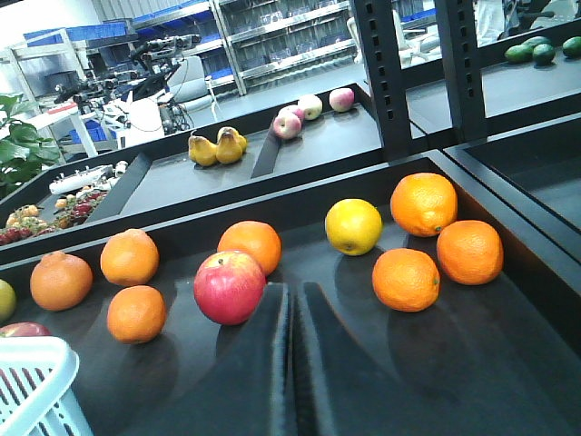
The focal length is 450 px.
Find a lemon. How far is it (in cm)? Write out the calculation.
Pixel: (354, 224)
Opposite edges: (325, 227), (381, 227)
Span in pixels = 381 - 325 = 56 px
Physical span ~ 8.3 cm
Depth = focal length * physical span / span in pixels = 450 * 8.3 / 56 = 66.7 cm
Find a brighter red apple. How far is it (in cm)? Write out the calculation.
Pixel: (231, 281)
Opposite edges: (211, 320), (244, 253)
Span in pixels = sqrt((244 - 211)**2 + (320 - 253)**2) = 75 px
Physical span ~ 9.2 cm
Depth = focal length * physical span / span in pixels = 450 * 9.2 / 75 = 55.2 cm
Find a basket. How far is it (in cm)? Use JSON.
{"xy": [39, 367], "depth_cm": 40.8}
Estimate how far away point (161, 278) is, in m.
0.796
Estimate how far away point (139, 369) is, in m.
0.586
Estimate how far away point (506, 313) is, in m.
0.484
